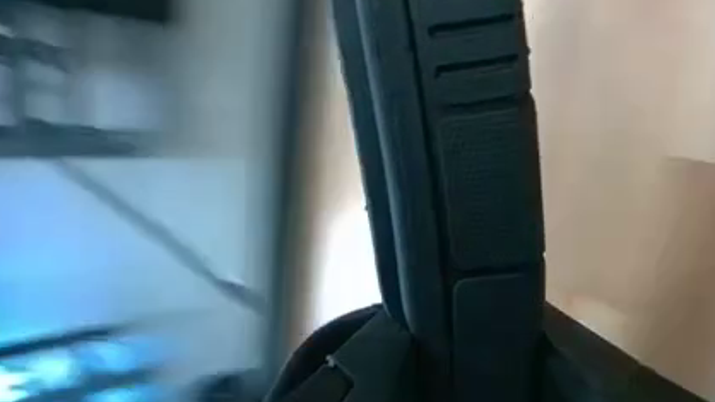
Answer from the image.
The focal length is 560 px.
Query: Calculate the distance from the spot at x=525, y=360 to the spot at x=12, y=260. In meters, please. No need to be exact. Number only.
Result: 3.78
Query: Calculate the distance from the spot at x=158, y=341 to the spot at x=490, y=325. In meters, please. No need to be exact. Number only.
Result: 3.08
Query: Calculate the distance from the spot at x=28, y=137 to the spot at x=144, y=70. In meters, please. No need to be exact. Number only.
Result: 0.59
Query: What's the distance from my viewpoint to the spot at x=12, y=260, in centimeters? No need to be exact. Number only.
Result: 330
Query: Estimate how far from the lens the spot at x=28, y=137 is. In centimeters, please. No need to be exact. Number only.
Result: 266
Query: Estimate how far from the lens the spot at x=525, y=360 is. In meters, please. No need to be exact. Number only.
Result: 0.08
